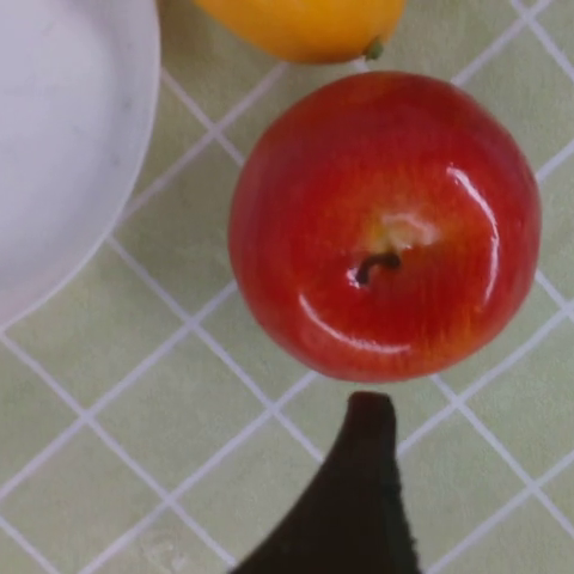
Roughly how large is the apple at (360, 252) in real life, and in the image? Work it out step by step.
Actual span: about 8.1 cm
Endpoints: (274, 339), (494, 118)
Span in the image = sqrt((494 - 274)^2 + (339 - 118)^2) = 312 px
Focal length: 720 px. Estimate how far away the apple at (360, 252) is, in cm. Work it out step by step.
Depth = focal length * actual span / span in the image = 720 * 8.1 / 312 = 18.7 cm
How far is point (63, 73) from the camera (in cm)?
22.9
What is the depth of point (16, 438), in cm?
25.3
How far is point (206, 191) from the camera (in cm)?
23.6
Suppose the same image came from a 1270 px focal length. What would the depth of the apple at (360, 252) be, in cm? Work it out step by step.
Depth = focal length * actual span / span in the image = 1270 * 8.1 / 312 = 33.0 cm
